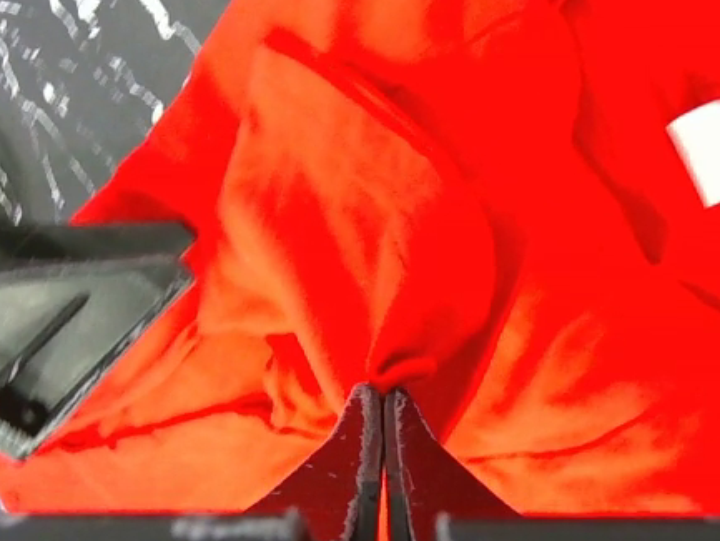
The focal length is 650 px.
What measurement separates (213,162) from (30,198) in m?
0.167

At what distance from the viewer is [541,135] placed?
0.195 m

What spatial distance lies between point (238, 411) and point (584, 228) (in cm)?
19.9

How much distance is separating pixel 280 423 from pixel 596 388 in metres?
0.142

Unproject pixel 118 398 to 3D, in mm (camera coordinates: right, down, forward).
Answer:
(-141, 75, 384)

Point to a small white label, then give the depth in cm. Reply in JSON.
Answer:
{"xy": [717, 152], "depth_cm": 17.0}

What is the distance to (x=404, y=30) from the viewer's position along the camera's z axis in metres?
0.203

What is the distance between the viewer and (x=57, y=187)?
14.43 inches

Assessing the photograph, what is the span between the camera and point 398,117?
203mm

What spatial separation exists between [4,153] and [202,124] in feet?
0.584

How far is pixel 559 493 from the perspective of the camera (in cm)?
23.3

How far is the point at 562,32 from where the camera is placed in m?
0.186

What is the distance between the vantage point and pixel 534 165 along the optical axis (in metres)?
0.199

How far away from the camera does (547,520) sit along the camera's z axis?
0.033 metres

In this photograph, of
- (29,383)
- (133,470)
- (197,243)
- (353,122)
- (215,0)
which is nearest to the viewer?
(353,122)

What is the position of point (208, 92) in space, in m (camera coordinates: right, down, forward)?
(-0.060, -0.071, 0.267)

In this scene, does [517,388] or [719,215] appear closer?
[719,215]

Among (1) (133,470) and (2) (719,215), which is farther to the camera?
(1) (133,470)
